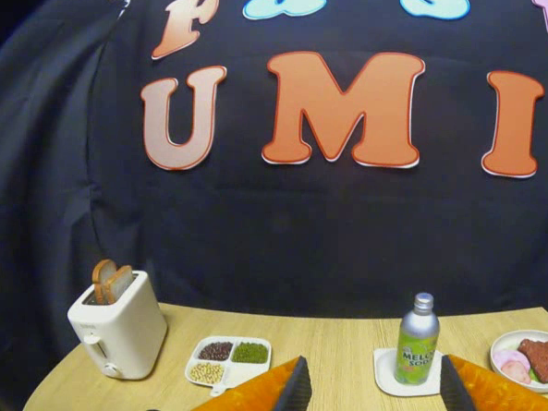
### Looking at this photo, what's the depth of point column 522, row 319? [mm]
Roughly 462 millimeters.

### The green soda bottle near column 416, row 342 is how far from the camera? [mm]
I'd estimate 343 millimeters.

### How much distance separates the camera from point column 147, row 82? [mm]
Close to 774 millimeters.

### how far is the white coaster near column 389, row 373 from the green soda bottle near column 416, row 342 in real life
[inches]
Around 5.0 inches.

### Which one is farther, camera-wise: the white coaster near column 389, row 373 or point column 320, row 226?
I think point column 320, row 226.

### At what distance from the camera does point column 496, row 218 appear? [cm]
I'd estimate 56.4 centimeters.

